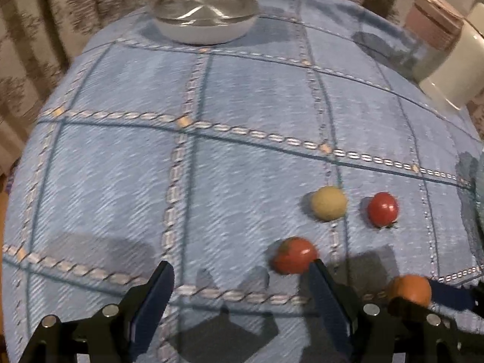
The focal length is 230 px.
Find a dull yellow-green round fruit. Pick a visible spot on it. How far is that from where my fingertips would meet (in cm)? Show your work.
Where the fingertips would meet: pixel (240, 262), depth ≈ 13.1 cm
Dull yellow-green round fruit: pixel (329, 204), depth ≈ 16.1 cm
Forward = object depth - fingertip depth = 16.1 - 13.1 = 3.0 cm
Right of the fingertips ≈ 6.4 cm
Down from the fingertips ≈ -3.3 cm
Total distance = sqrt(forward^2 + right^2 + down^2) = sqrt(3.0^2 + 6.4^2 + (-3.3)^2) = 7.8 cm
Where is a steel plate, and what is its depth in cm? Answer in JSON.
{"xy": [205, 15], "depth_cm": 22.6}
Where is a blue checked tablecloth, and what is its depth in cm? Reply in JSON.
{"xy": [243, 124], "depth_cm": 19.4}
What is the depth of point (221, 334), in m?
0.139
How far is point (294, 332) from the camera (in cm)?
14.4
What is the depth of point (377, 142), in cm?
21.3
